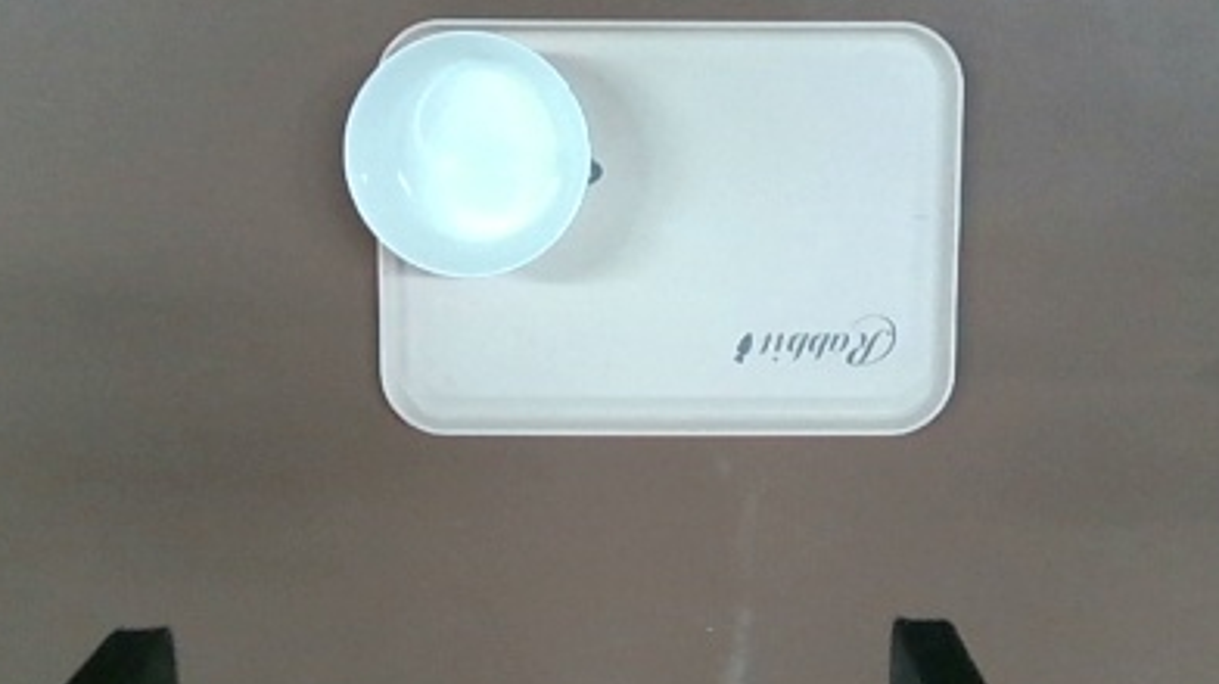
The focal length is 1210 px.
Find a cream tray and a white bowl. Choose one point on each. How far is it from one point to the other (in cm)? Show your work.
Cream tray: pixel (794, 225), depth ≈ 63.8 cm
White bowl: pixel (458, 157), depth ≈ 61.4 cm
Gap across the image ≈ 17.8 cm
Depth gap = 63.8 − 61.4 = 2.4 cm
Straight-line distance = √(gap across the image² + depth gap²) = √(17.8² + 2.4²) = 18.0 cm
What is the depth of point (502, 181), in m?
0.615
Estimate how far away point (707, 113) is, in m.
0.632
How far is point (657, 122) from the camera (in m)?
0.633
